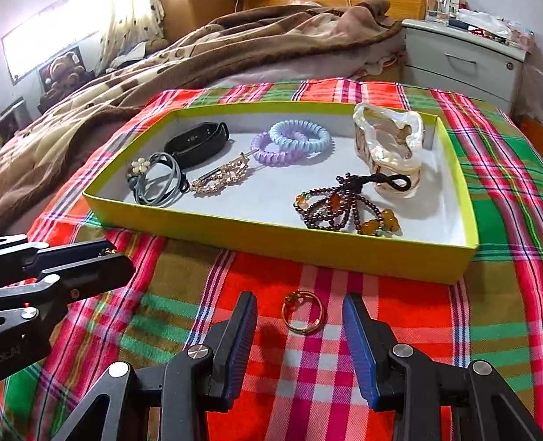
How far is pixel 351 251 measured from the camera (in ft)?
0.414

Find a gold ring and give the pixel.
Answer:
(303, 312)

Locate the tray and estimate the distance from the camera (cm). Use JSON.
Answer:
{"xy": [281, 239], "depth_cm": 13.5}

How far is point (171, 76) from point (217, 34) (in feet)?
2.642

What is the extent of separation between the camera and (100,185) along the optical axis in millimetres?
206

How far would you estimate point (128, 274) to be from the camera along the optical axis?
0.420 feet

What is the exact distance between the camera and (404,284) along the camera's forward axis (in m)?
0.129

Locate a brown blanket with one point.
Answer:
[210, 50]

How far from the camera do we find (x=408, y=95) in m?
0.294

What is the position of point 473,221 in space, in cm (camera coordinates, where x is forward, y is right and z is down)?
(10.8, 10.0, -0.1)

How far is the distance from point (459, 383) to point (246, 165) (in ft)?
0.642

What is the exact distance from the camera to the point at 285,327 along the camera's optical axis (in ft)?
0.416

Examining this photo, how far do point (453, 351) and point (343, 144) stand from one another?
18.3 centimetres

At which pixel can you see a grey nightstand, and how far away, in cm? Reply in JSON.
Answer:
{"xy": [463, 63], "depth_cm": 54.8}

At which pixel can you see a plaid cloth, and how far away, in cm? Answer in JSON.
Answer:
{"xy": [520, 244], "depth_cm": 12.5}

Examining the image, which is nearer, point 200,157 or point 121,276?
point 121,276

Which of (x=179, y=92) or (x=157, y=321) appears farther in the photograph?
(x=179, y=92)

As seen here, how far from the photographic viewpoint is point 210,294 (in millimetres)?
145

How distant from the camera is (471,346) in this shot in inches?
3.81

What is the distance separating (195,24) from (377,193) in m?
2.027

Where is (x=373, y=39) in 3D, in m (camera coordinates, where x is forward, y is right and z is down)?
(0.600, 0.268, -0.513)

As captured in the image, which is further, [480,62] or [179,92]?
[480,62]
